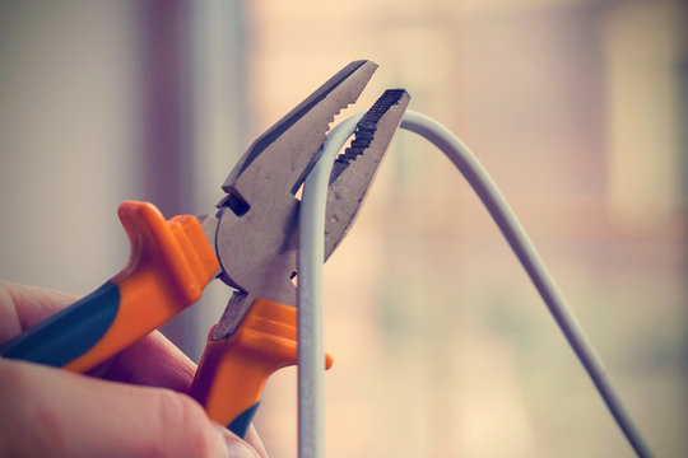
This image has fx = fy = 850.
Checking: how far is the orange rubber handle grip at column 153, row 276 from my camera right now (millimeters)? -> 195 mm
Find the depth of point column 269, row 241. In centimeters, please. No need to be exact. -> 21 cm
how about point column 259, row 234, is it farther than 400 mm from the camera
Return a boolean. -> False
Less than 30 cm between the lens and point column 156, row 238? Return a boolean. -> True
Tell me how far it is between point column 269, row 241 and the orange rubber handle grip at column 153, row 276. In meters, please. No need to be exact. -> 0.03 m
